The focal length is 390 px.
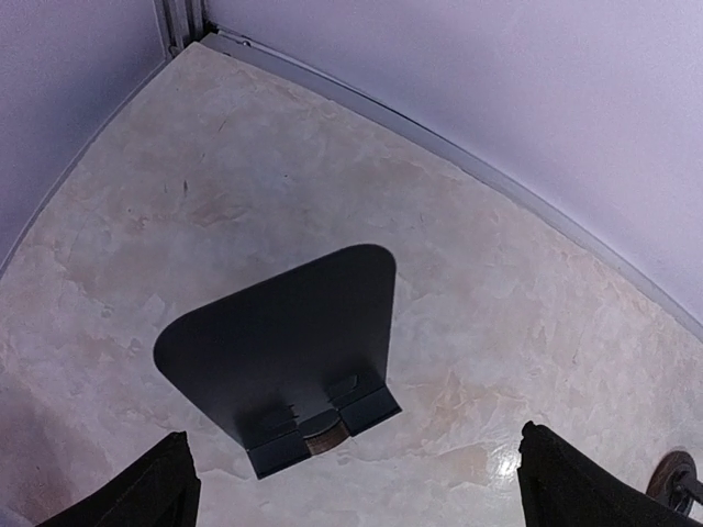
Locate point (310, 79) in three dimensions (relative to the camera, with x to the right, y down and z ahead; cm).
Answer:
(-3.5, -15.3, 29.6)

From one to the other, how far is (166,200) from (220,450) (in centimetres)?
15.7

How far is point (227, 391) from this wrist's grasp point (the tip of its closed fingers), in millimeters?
42

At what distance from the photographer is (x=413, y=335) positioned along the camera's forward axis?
234 mm

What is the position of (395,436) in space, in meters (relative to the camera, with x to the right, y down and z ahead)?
(0.026, 0.102, 0.213)

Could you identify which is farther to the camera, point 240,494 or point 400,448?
point 400,448

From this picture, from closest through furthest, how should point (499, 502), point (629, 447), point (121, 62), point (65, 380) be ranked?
point (65, 380) < point (499, 502) < point (629, 447) < point (121, 62)

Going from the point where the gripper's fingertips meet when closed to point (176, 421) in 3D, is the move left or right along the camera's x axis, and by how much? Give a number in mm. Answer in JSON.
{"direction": "left", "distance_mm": 101}

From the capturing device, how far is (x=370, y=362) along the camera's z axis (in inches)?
5.53

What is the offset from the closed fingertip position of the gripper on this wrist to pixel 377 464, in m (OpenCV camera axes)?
(0.013, 0.066, 0.111)

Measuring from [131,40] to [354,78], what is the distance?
197mm

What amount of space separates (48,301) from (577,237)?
0.41 m

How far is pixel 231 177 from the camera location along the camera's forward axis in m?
0.24

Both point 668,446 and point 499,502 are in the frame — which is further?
point 668,446

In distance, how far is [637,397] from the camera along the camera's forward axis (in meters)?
0.25

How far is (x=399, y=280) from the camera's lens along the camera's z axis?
0.24 metres

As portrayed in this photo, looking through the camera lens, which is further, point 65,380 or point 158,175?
point 158,175

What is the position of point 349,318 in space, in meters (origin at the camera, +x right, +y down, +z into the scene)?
(-0.001, 0.016, 0.109)

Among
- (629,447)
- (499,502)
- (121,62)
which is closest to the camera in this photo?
(499,502)

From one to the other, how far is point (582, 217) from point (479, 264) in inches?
5.28

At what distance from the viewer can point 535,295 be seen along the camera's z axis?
26.0 cm

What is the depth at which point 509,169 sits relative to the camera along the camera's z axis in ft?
1.00

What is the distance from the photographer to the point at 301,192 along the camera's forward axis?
24.9cm

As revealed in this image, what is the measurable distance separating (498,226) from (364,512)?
0.700 feet

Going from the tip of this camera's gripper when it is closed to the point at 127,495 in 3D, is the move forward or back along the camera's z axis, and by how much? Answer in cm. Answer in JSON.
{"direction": "back", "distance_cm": 3.4}

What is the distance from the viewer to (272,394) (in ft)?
0.40

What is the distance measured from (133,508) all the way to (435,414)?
0.19 m
